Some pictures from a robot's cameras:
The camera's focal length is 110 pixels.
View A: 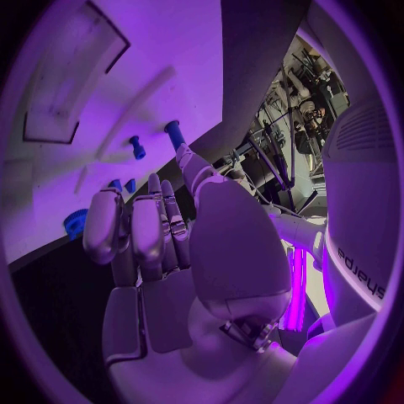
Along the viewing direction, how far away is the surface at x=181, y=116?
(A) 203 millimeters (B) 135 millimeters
(B)
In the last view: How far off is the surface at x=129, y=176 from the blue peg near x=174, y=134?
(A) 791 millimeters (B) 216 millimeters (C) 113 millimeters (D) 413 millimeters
(C)
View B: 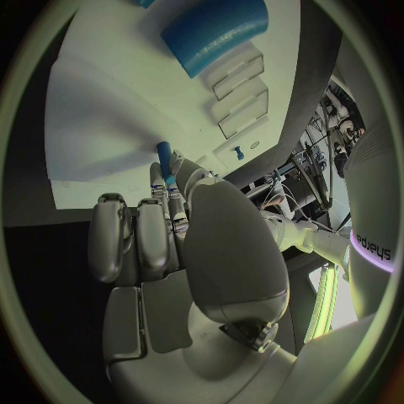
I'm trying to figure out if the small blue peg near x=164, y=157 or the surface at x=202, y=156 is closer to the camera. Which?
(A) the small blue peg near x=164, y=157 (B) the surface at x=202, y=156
(A)
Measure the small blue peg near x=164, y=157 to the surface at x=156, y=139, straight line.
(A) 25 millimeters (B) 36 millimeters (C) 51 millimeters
(A)
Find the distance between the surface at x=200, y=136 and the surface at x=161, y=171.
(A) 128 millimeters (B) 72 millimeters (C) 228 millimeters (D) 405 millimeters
(B)
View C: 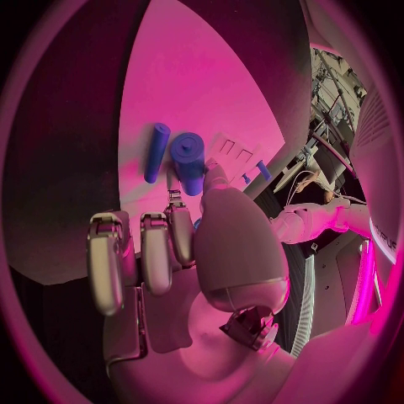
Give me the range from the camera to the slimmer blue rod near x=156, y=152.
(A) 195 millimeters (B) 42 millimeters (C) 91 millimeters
(C)
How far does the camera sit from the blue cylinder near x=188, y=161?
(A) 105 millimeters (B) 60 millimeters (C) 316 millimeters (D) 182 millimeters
(A)
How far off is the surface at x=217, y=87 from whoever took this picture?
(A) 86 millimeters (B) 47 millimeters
(A)
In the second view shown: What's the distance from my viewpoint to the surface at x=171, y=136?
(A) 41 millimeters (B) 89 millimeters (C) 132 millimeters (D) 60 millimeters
(C)
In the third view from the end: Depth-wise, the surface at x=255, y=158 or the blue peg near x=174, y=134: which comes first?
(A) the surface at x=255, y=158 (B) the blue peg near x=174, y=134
(B)
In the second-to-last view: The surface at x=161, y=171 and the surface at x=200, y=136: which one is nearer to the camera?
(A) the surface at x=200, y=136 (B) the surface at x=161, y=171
(B)
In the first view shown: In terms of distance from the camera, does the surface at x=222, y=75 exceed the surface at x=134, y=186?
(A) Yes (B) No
(B)
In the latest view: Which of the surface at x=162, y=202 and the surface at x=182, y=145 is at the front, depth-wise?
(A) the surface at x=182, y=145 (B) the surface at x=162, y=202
(A)
